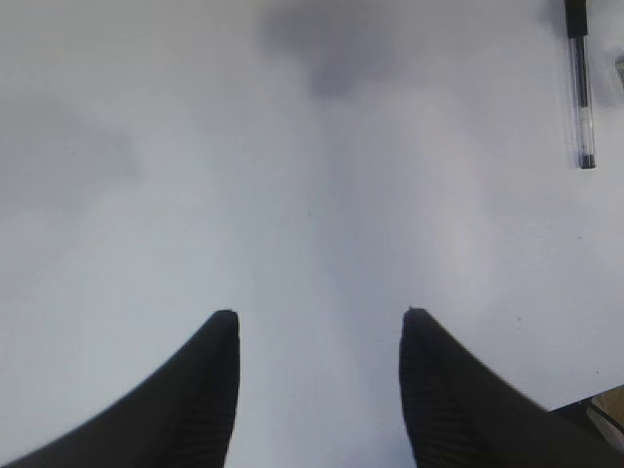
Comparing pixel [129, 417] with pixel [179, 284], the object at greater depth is pixel [179, 284].
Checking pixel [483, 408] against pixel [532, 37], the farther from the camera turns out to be pixel [532, 37].
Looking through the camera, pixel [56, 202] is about twenty-eight centimetres away.
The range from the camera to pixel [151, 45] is twenty-seven centimetres.
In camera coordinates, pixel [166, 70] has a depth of twenty-eight centimetres.
